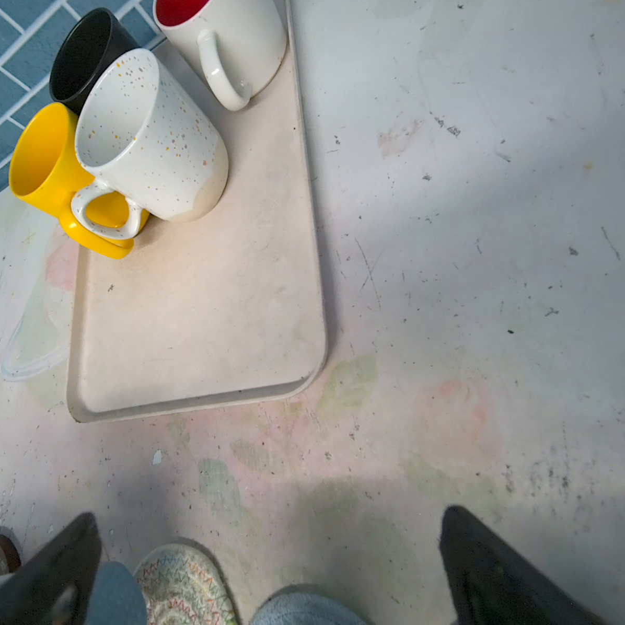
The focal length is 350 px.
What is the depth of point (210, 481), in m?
0.260
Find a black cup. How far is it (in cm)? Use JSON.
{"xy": [92, 46], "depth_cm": 31.2}
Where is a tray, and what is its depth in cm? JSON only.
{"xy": [200, 327], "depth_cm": 29.3}
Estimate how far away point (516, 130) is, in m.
0.212
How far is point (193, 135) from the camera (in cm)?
26.0
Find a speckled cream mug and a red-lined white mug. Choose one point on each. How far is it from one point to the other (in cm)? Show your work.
Speckled cream mug: at (151, 149), depth ≈ 24.1 cm
Red-lined white mug: at (228, 33), depth ≈ 26.6 cm
Gap across the image ≈ 10.6 cm
Depth gap = 26.6 - 24.1 = 2.5 cm
Total distance = sqrt(gap across the image^2 + depth gap^2) = sqrt(10.6^2 + 2.5^2) = 10.9 cm
